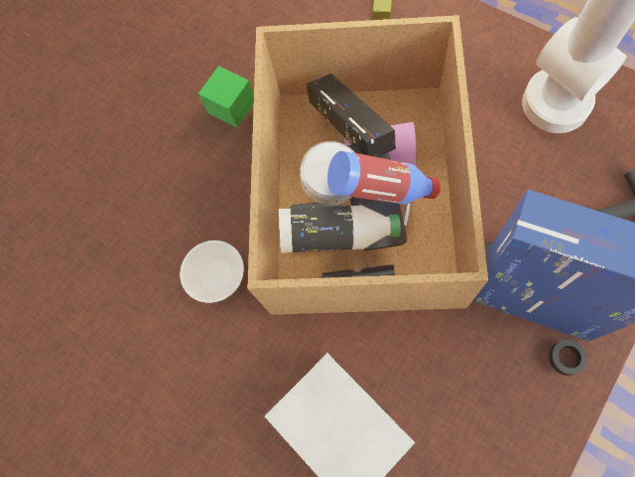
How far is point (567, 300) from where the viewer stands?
0.677 meters

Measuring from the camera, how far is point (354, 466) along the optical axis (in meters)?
0.735

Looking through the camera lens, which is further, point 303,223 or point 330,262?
point 330,262

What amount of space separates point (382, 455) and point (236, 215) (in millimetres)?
436

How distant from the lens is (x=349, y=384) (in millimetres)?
769

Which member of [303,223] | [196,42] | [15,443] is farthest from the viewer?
[196,42]

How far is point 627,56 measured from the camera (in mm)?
1756

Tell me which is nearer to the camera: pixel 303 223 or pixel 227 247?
pixel 303 223

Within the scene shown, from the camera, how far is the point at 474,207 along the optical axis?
70.9 centimetres

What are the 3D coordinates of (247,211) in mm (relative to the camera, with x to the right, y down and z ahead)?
(-115, -45, 923)

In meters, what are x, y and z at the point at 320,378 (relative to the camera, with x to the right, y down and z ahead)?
(0.005, 0.195, 0.776)

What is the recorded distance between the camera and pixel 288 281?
0.701m

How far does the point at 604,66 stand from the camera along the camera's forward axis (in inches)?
30.14

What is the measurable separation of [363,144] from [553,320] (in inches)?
14.45

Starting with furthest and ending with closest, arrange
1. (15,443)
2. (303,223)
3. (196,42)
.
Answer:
(196,42), (15,443), (303,223)

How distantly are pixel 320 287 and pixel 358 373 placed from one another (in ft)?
0.625

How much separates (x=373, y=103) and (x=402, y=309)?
365 millimetres

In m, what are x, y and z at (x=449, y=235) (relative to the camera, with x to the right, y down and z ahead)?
(0.210, -0.005, 0.873)

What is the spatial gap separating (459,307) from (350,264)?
0.177 meters

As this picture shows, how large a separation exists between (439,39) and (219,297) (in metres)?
0.519

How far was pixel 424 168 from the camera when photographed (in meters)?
0.914

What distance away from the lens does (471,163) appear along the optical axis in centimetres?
72.9
